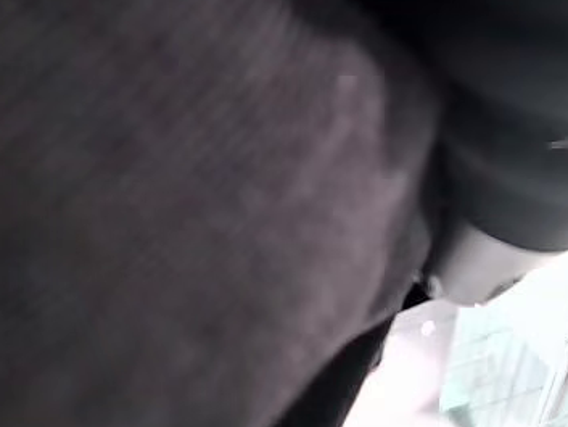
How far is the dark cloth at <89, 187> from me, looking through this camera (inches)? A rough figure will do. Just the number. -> 2
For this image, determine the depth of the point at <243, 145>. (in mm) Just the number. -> 63
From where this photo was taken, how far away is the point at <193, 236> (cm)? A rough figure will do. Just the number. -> 7
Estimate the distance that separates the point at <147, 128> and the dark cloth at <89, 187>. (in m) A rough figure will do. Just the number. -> 0.01
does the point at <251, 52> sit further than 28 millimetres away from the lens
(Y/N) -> Y
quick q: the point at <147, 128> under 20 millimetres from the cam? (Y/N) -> N
